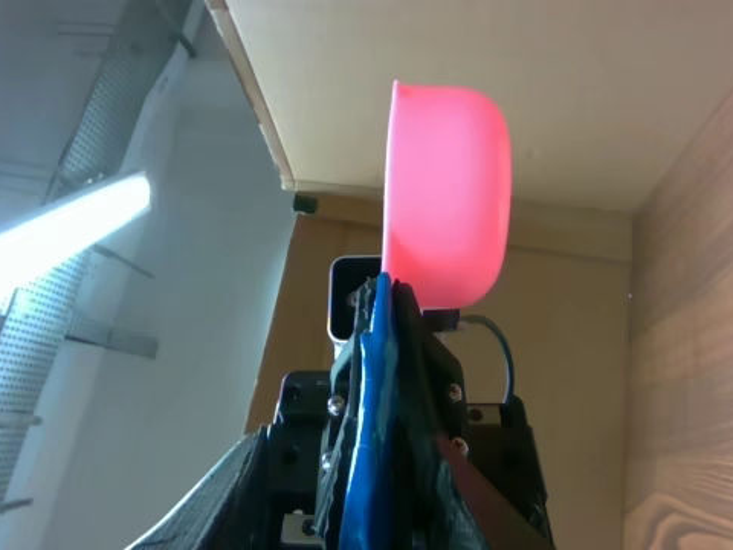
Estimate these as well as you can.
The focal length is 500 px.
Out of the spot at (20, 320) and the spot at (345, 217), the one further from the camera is the spot at (20, 320).
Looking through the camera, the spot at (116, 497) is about 207.4cm away.
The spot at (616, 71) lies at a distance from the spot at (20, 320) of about 197.4cm.
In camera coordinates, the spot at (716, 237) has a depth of 70.9cm.
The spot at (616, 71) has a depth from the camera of 73.6cm.
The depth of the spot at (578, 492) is 91.5cm.
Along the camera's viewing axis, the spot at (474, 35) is 72.1cm out.
